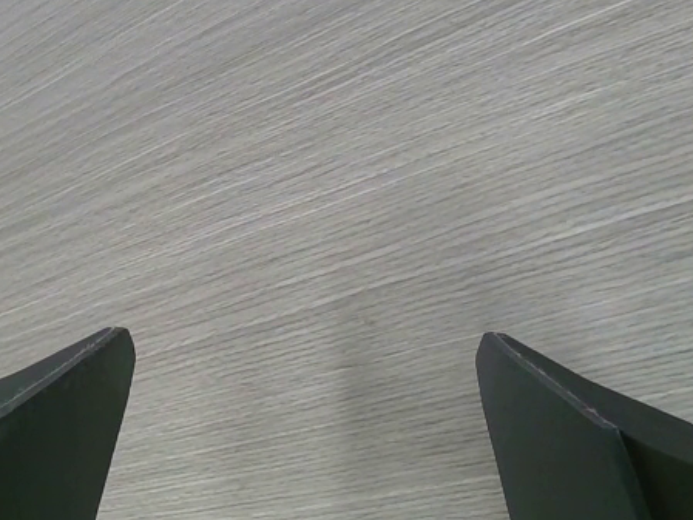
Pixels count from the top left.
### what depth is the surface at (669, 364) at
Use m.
0.209 metres

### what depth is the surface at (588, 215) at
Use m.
0.235 metres

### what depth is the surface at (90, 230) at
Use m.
0.343 metres

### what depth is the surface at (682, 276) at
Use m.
0.216 metres

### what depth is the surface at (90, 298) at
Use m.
0.327 metres

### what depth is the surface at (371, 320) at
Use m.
0.257 metres

